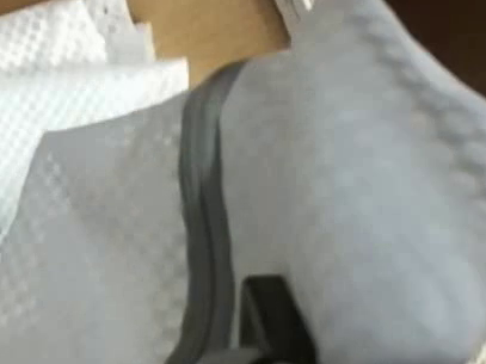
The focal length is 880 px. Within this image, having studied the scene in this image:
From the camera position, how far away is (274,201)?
17.2 centimetres

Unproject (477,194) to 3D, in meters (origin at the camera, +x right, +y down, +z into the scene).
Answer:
(0.035, 0.002, 0.140)

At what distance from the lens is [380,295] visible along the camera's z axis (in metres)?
0.138

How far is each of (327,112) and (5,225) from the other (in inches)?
11.89

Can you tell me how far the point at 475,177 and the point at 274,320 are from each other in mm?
39

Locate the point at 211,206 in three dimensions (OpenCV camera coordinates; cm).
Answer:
(-0.7, 0.5, 18.6)

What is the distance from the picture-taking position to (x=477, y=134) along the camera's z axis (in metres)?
0.147

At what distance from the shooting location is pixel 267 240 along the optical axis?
171 millimetres

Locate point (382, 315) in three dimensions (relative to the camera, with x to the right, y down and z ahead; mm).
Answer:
(21, 21, 136)

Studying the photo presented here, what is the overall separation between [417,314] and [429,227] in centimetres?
1.5

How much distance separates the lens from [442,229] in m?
0.139

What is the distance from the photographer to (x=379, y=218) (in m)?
0.145

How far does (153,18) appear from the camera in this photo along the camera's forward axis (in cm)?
44.4

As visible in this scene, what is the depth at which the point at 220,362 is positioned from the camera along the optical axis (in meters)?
0.138

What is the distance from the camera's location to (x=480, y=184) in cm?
14.0
